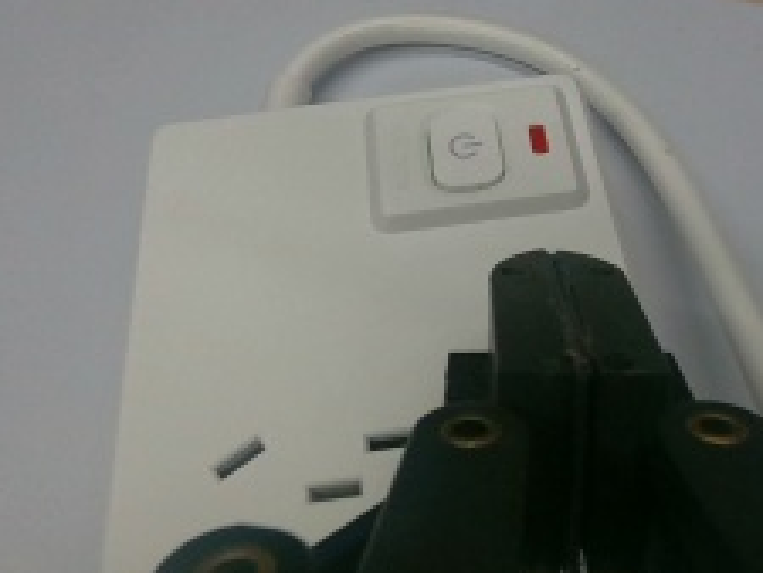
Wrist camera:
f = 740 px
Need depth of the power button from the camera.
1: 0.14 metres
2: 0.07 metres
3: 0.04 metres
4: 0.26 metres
1
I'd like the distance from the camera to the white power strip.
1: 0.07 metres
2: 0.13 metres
2
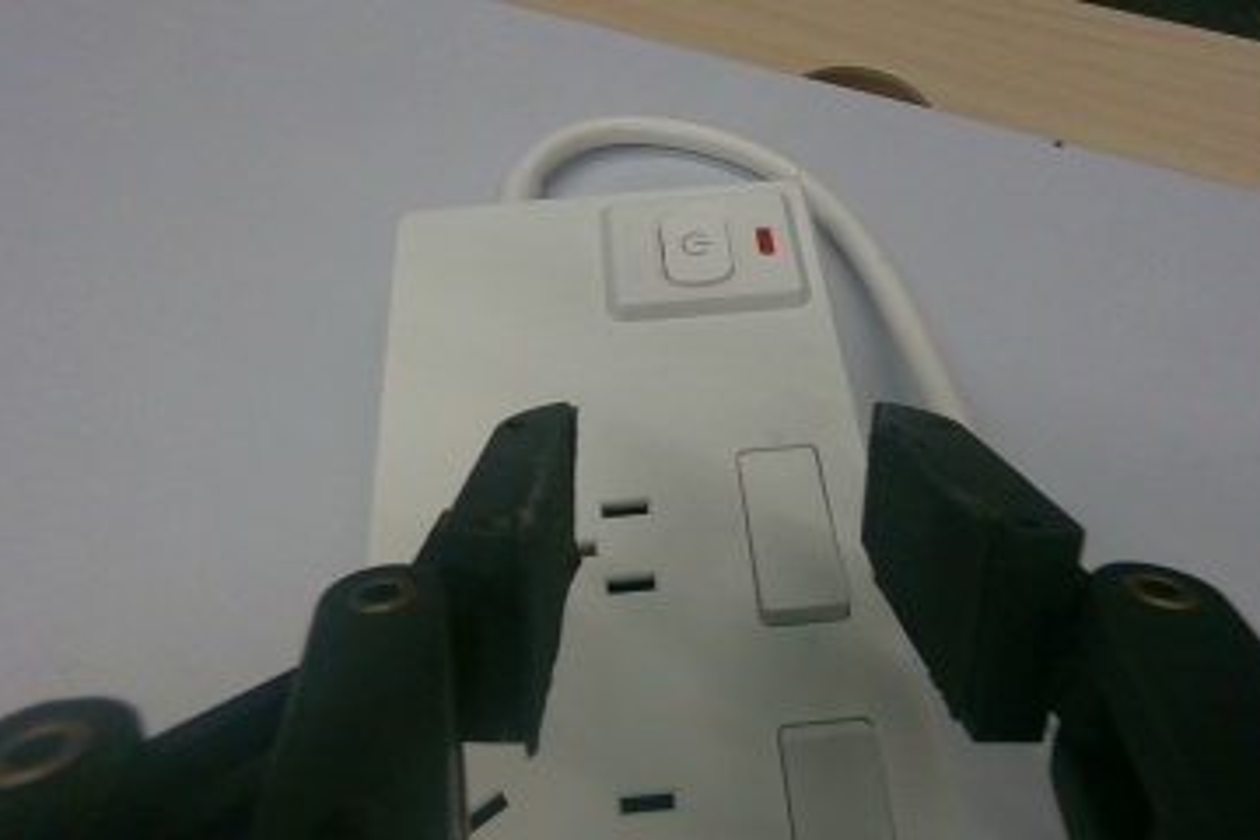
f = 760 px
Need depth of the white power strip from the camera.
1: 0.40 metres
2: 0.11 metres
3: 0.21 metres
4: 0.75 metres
2
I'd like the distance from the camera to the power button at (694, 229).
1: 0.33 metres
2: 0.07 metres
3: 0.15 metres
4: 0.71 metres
3
